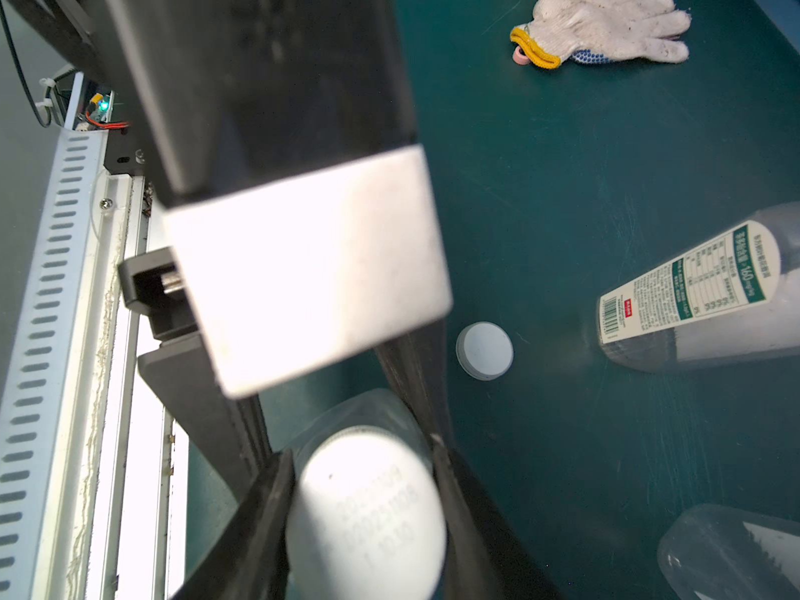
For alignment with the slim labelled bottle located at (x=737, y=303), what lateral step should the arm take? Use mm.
The side-to-side move that centers the gripper on the slim labelled bottle located at (x=737, y=303) is 198 millimeters right.
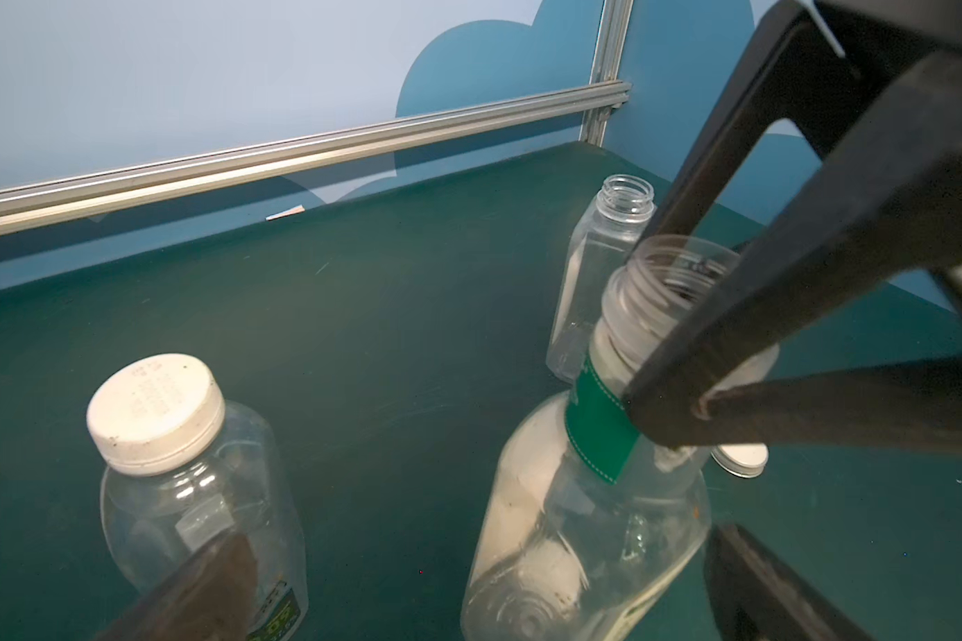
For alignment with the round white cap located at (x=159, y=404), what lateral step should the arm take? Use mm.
The side-to-side move that centers the gripper on the round white cap located at (x=159, y=404) is 104 millimeters left.
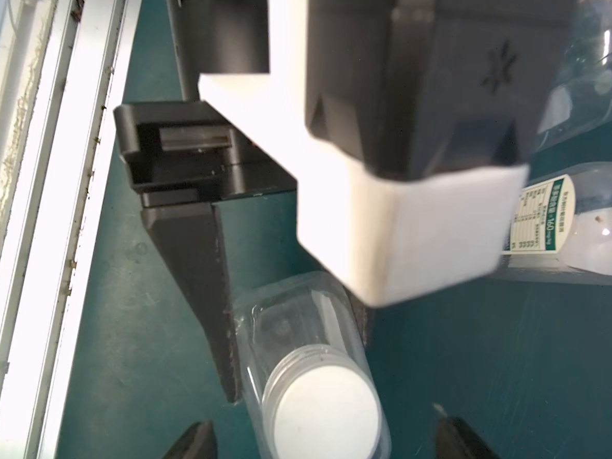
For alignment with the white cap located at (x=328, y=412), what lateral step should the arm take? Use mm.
The side-to-side move that centers the gripper on the white cap located at (x=328, y=412) is 2 millimeters right.
